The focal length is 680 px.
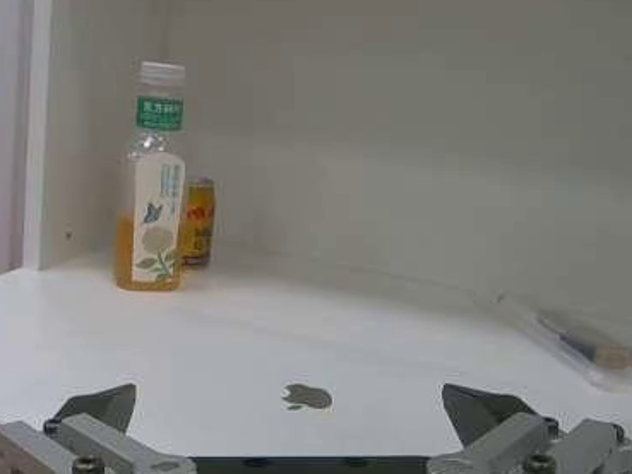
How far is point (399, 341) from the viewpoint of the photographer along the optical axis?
578 mm

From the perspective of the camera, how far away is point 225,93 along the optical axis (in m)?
0.792

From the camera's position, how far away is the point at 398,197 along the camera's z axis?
77.0cm

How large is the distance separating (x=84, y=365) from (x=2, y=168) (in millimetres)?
558

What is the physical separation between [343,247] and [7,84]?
0.490 m

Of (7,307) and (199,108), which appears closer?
(7,307)

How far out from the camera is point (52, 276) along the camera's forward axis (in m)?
0.608

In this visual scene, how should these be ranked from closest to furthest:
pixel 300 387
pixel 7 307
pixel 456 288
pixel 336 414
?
pixel 336 414 → pixel 300 387 → pixel 7 307 → pixel 456 288

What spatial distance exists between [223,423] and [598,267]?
515 millimetres

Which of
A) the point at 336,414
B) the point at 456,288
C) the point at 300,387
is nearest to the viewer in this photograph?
the point at 336,414

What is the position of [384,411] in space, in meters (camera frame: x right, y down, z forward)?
(0.041, 0.106, 0.410)

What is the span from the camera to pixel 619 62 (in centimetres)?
70.1

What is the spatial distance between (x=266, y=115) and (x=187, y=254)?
0.205 metres

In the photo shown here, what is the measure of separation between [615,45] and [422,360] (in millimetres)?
393

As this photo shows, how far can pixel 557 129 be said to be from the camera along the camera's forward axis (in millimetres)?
723

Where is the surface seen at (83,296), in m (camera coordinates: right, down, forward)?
(-0.200, 0.052, 0.562)

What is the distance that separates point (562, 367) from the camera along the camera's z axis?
576mm

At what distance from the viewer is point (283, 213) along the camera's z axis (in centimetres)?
80.2

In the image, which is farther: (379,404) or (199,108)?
(199,108)

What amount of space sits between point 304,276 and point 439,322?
16.2 cm

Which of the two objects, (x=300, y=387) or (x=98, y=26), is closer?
(x=300, y=387)

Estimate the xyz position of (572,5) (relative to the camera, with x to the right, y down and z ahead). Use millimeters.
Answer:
(256, -232, 700)

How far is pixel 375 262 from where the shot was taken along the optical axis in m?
0.788
